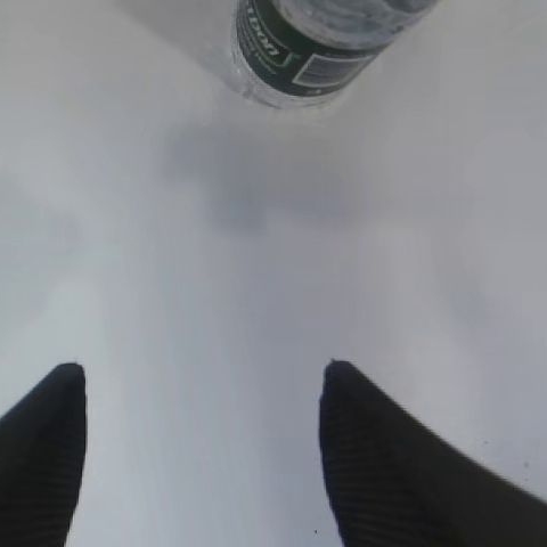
axial distance tip to the bottle:
9.6 centimetres
the bottle above/below tool axis (wrist cam):
6.9 centimetres up
the bottle sideways distance from gripper:
3.2 centimetres right
